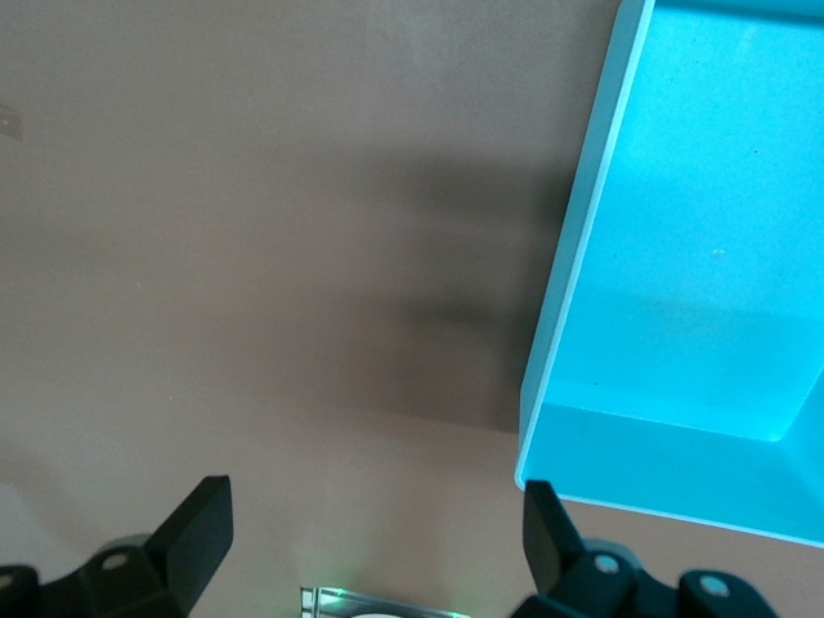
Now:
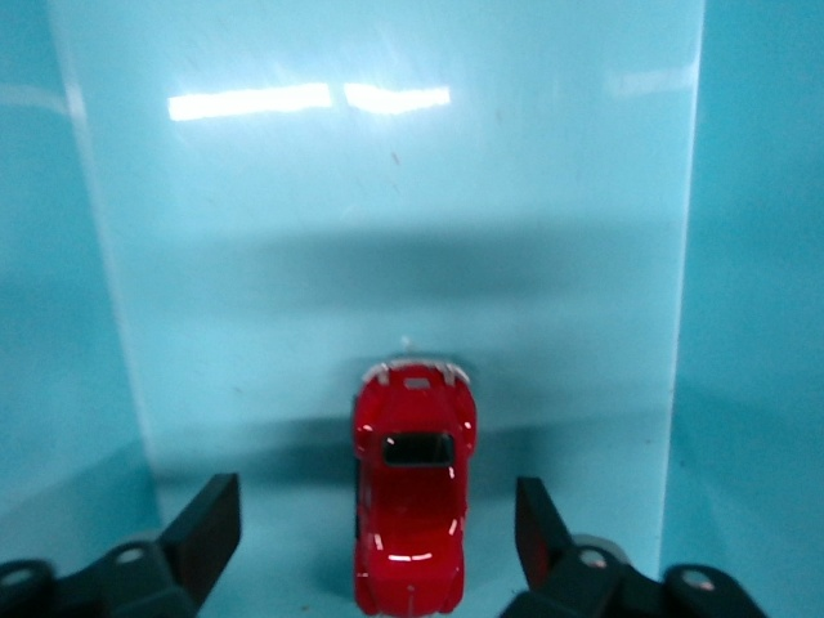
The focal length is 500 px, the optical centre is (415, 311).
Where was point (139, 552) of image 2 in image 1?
on the gripper
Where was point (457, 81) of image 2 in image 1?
out of view
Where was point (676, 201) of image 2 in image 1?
out of view
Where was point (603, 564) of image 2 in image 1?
on the gripper
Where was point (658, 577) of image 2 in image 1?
on the gripper
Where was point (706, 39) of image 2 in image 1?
out of view
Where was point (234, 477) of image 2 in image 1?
on the gripper
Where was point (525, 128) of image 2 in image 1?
out of view
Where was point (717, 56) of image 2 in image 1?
out of view
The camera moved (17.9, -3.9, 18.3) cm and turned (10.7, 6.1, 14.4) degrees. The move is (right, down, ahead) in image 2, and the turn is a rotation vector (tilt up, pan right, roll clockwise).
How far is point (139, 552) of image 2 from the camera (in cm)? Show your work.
Same point in image 1: it moves with the camera, so can't triangulate
Depth: about 10.8 cm
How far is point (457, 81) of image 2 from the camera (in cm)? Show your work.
Same point in image 1: out of view, so can't triangulate
Depth: about 17.3 cm
